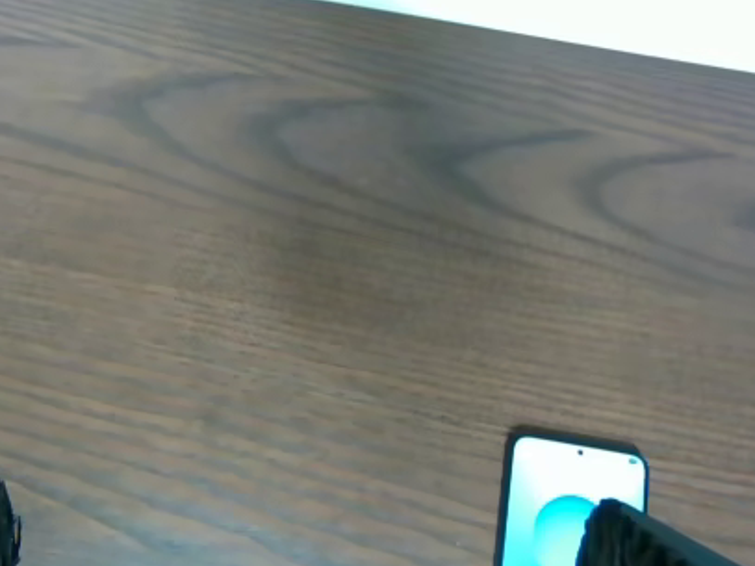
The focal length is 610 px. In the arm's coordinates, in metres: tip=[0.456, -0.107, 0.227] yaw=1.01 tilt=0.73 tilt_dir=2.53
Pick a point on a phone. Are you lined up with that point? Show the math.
Phone: at (566, 470)
Going straight down, the gripper lands at: (270, 505)
Error right in the image ≈ 0.157 m
Error up in the image ≈ 0.019 m
Image right, in the arm's axes = (cos(yaw), sin(yaw)) = (cos(1.01), sin(1.01)) = (0.532, 0.847)
Image up, in the arm's axes = (-sin(yaw), cos(yaw)) = (-0.847, 0.532)
Move = error right · image right + error up · image up = 0.157 · (0.532, 0.847) + 0.019 · (-0.847, 0.532) = (0.067, 0.143) m
Goal = tip + move = (0.456, -0.107) + (0.067, 0.143) = (0.523, 0.036) m
Length of the move = √(0.067² + 0.143²) = 0.158 m
Lined up (within 0.02 m)? 0.158 ≥ 0.02, so no
